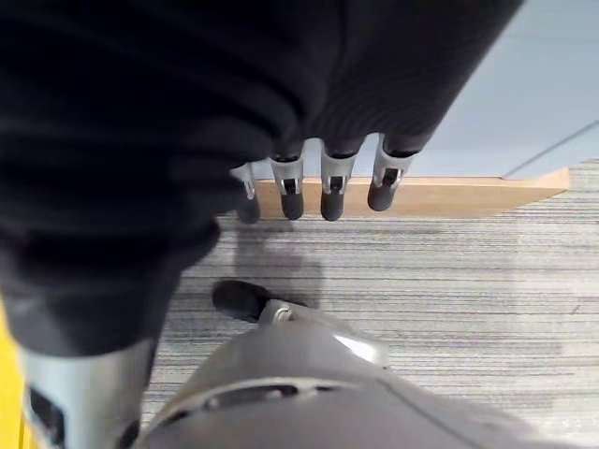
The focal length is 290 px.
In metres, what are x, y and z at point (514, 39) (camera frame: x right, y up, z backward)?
(0.121, 0.105, -0.155)

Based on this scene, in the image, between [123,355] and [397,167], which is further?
[397,167]

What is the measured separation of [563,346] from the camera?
22.65 inches

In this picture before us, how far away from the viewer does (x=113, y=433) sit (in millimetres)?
64

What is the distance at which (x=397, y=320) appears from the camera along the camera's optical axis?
1.874 feet

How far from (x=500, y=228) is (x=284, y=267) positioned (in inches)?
17.48

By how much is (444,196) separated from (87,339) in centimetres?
49.7

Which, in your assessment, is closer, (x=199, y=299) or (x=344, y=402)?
(x=344, y=402)

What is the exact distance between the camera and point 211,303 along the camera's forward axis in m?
0.566

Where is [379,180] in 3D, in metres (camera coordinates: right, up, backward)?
(0.060, 0.038, -0.191)

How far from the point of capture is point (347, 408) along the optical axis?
7.8 cm

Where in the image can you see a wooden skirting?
[450, 195]

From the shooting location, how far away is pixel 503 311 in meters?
0.580

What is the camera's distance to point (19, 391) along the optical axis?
1.146 ft

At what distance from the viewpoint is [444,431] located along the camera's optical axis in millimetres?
124

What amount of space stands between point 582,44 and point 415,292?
48.3cm

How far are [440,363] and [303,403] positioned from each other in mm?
598

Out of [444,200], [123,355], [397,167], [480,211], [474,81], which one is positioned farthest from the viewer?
[480,211]
